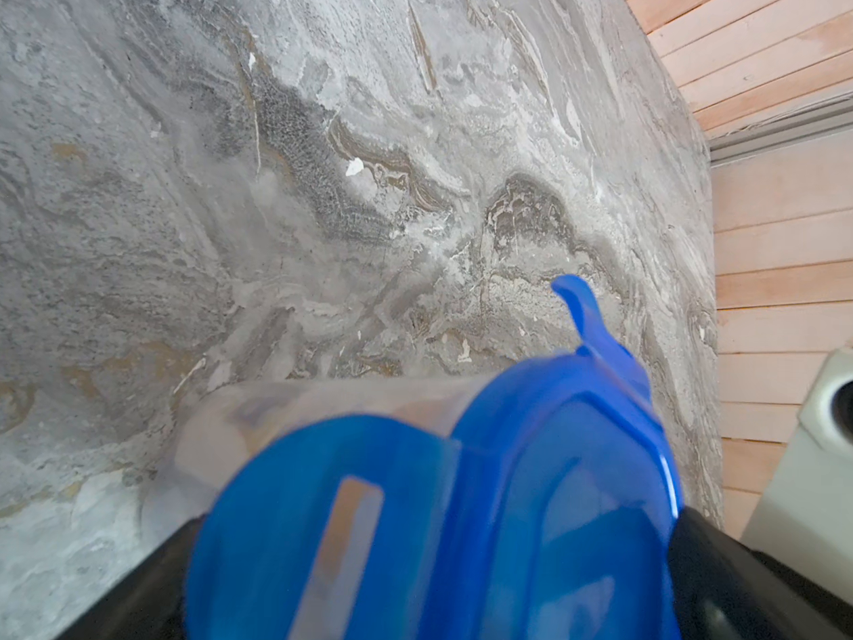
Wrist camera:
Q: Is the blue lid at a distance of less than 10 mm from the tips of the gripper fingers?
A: No
